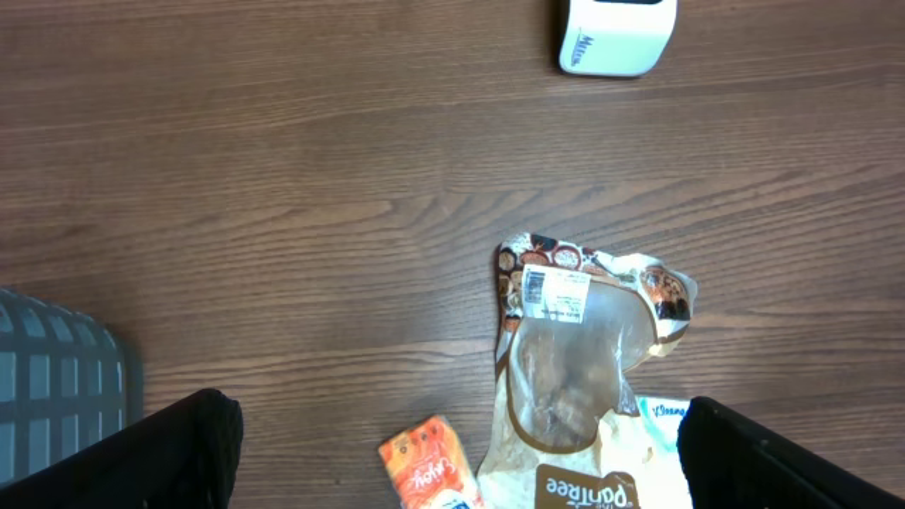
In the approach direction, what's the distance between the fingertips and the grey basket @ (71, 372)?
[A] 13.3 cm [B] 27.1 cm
A
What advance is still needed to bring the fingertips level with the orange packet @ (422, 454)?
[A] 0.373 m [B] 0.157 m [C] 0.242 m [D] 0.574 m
B
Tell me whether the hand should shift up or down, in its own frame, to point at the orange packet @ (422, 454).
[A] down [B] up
A
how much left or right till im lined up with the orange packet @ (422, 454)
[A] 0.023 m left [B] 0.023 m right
A
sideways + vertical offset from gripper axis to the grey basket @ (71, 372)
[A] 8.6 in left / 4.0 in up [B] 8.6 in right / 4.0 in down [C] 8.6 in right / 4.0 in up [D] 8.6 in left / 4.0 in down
D
